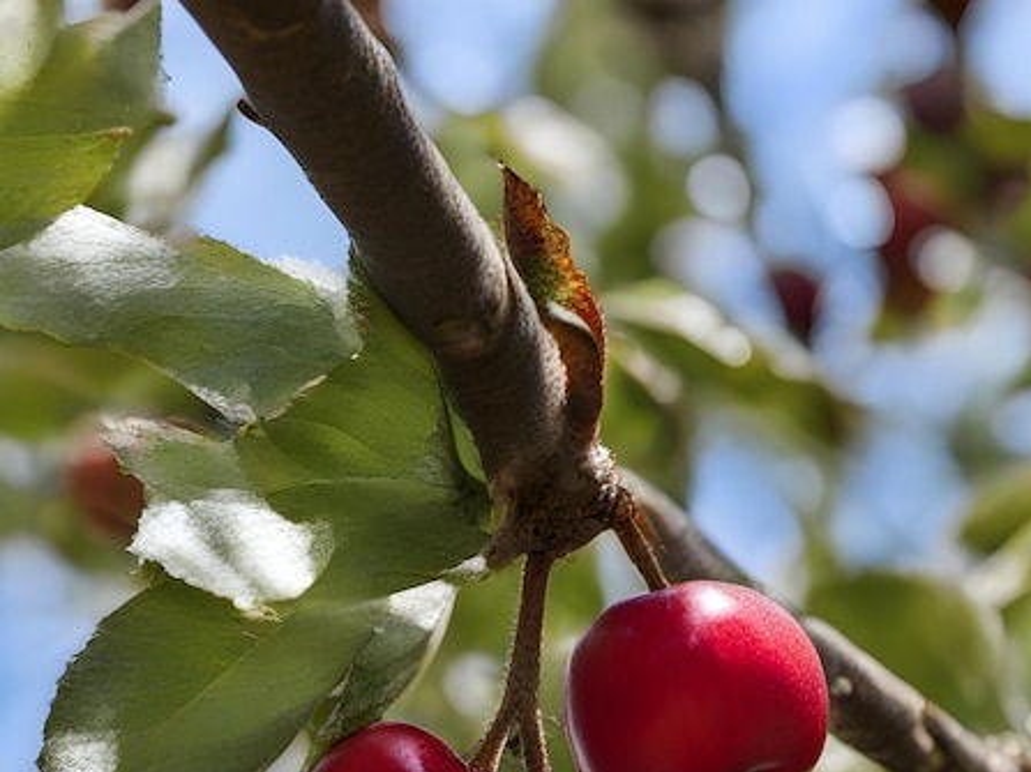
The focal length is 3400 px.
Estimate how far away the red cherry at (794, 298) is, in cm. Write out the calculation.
Edge pixels: (776, 265), (808, 343)
True span ≈ 4.0 cm
Span in the image = √((808 − 776)² + (343 − 265)²) = 84 px
Distance from the camera = focal length × true span ÷ span in the image = 3400 × 4.0 ÷ 84 = 161.9 cm
